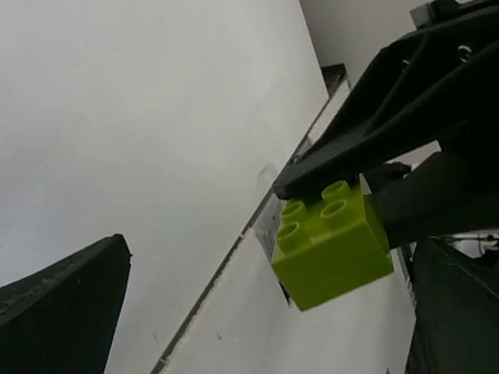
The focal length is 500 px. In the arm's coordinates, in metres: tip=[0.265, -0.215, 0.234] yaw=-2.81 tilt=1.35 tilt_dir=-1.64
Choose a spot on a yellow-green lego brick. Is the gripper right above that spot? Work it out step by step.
Yellow-green lego brick: at (330, 242)
Going straight down, the gripper lands at: (268, 246)
Offset right in the image: about 0.002 m
Offset up in the image: about 0.000 m
Image right, in the arm's axes = (cos(yaw), sin(yaw)) = (cos(-2.81), sin(-2.81)) = (-0.946, -0.326)
Image up, in the arm's axes = (-sin(yaw), cos(yaw)) = (0.326, -0.946)
Move = offset right * image right + offset up * image up = 0.002 * (-0.946, -0.326) + 0.000 * (0.326, -0.946) = (-0.002, -0.001) m
Goal = tip + move = (0.265, -0.215) + (-0.002, -0.001) = (0.263, -0.216) m
Length of the move = sqrt((-0.002)^2 + (-0.001)^2) = 0.002 m
Lined up (within 0.02 m)? 0.002 < 0.02, so yes
